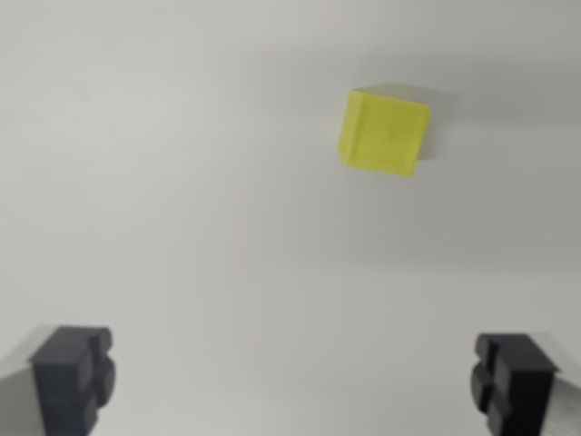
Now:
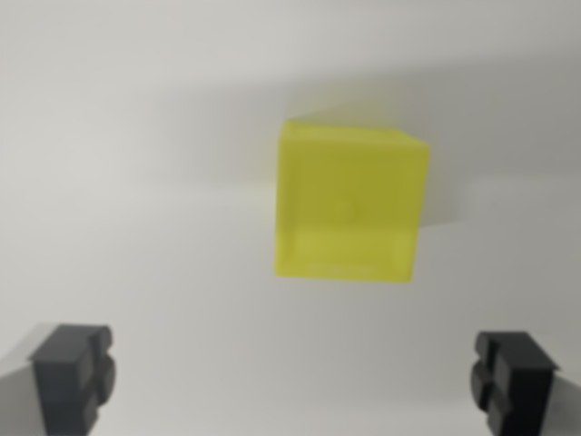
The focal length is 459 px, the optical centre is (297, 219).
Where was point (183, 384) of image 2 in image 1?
[265, 241]
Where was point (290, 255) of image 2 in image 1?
[355, 155]
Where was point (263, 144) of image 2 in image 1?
[337, 102]
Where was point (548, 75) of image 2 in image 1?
[493, 84]
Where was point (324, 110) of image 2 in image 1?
[373, 87]
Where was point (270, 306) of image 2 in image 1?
[325, 198]
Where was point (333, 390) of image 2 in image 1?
[352, 255]
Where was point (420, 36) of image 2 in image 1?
[430, 55]
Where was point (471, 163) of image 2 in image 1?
[448, 127]
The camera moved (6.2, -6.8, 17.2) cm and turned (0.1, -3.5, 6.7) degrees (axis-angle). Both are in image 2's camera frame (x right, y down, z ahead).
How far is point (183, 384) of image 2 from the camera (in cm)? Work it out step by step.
In image 1: (265, 241)
Lens distortion: small
With the camera's turn undone = (265, 241) rotated by (-0.1, 3.5, -6.7) degrees = (296, 244)
Shift in y = 244 - 384 = -140 px
Pixels from centre = 244 - 219 = 25 px
Depth = (focal length * move down - pixels from centre * move ahead) / shift = (459 * (-6.8) - 25 * 17.2) / (-140) = (-3121.2 - 430) / (-140) = -3551.2 / (-140) = 25.4 cm
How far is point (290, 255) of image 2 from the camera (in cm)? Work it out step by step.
In image 1: (355, 155)
Lens distortion: small
With the camera's turn undone = (355, 155) rotated by (-0.1, 3.5, -6.7) degrees = (376, 147)
Shift in y = 147 - 255 = -108 px
Pixels from centre = 147 - 219 = -72 px
Depth = (focal length * move down - pixels from centre * move ahead) / shift = (459 * (-6.8) - (-72) * 17.2) / (-108) = (-3121.2 - (-1238.4)) / (-108) = -1882.8 / (-108) = 17.4 cm
